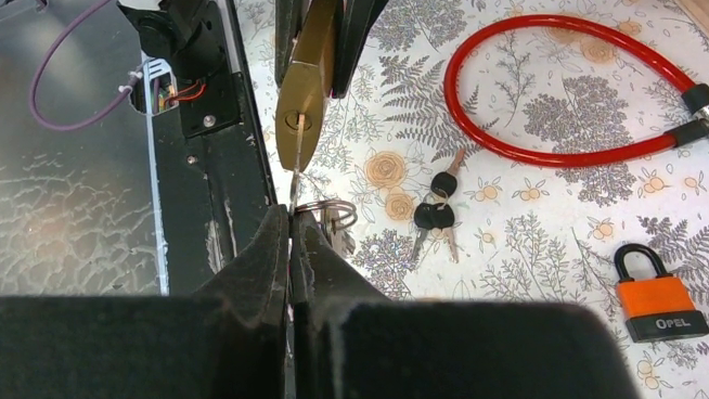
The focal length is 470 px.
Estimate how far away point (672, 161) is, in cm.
39.7
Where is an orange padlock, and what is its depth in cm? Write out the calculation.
Pixel: (665, 318)
Endpoints: (623, 310), (681, 281)
Apparent size = √((681 − 623)² + (310 − 281)²) = 65 px
True size ≈ 4.7 cm
Distance from the camera = focal length × true size ÷ apparent size = 470 × 4.7 ÷ 65 = 34.0 cm
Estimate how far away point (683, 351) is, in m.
0.340
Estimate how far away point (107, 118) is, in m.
0.597
